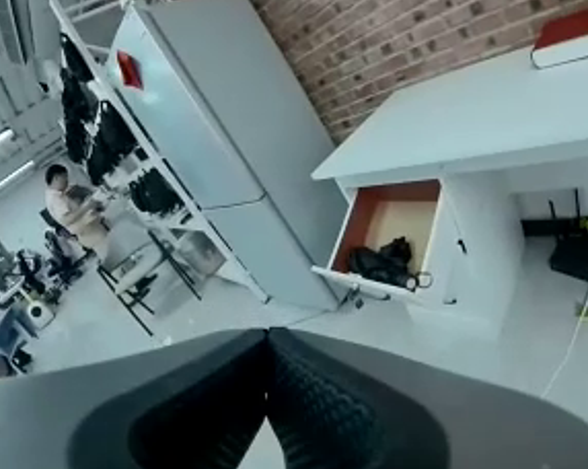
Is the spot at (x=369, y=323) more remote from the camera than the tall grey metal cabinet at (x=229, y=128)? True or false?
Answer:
True.
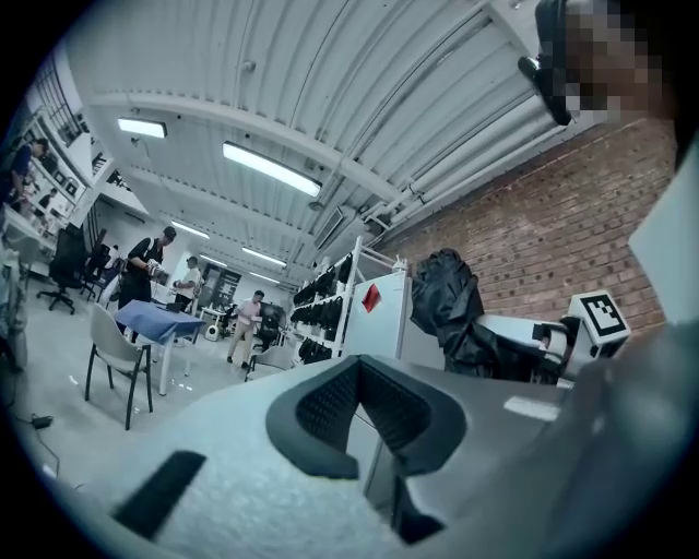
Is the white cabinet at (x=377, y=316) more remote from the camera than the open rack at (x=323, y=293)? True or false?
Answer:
False.
